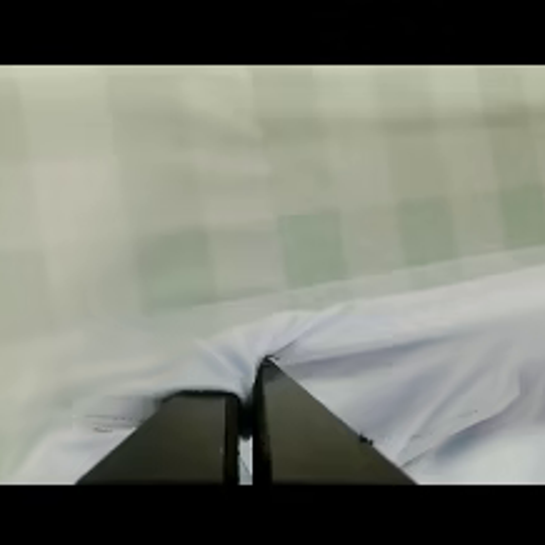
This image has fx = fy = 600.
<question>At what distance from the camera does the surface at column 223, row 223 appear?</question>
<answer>approx. 306 mm</answer>
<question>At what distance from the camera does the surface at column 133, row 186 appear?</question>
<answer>approx. 289 mm</answer>
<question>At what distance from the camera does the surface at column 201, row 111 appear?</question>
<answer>approx. 304 mm</answer>
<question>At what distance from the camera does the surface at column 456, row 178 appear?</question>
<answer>approx. 369 mm</answer>
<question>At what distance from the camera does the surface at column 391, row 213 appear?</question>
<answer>approx. 348 mm</answer>
